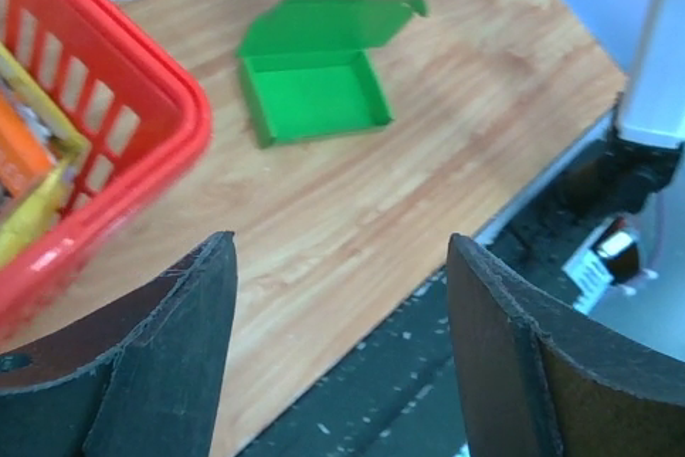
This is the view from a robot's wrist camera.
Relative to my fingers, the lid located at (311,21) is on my left.
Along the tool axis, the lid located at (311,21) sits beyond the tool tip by 33.1 centimetres.
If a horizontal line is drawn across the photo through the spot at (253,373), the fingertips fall above it.
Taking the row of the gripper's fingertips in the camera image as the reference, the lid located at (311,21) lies above it.
